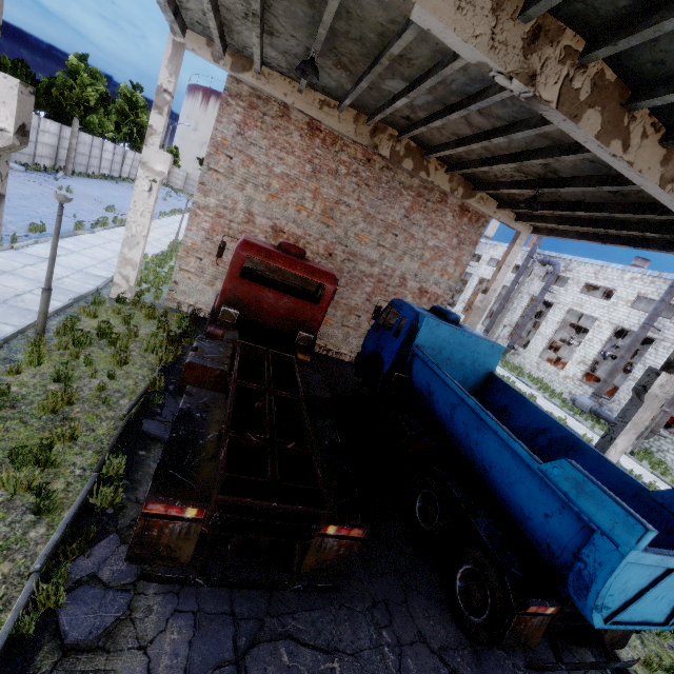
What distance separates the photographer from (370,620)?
16.0 feet

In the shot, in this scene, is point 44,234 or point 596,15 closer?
point 596,15

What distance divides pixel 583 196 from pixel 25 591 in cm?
1304

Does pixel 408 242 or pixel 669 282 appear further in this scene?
pixel 669 282

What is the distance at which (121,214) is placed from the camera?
2347 centimetres

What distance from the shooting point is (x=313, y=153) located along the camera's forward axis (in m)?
11.4

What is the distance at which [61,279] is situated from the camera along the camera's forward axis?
10789 mm

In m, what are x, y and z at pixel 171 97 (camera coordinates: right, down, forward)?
(-4.68, -6.76, 9.51)

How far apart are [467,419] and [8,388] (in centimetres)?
831

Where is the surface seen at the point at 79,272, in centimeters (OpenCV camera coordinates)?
(-906, -228, 1186)

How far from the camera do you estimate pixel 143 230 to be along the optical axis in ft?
34.6

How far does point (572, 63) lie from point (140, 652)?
29.9 feet

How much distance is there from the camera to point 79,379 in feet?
22.9

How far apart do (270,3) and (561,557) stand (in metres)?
10.6

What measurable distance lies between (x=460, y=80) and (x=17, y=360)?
10.2 meters

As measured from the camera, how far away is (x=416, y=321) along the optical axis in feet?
30.5

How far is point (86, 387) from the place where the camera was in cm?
688

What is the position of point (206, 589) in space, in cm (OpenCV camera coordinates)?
(-170, 330, 441)

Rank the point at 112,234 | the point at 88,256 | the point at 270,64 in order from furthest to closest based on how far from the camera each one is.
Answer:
the point at 112,234 → the point at 88,256 → the point at 270,64

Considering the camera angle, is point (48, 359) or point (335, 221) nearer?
point (48, 359)

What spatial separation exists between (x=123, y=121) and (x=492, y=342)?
56.9 meters

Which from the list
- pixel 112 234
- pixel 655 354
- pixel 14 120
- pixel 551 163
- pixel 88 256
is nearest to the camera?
pixel 14 120

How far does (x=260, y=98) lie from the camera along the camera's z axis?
415 inches
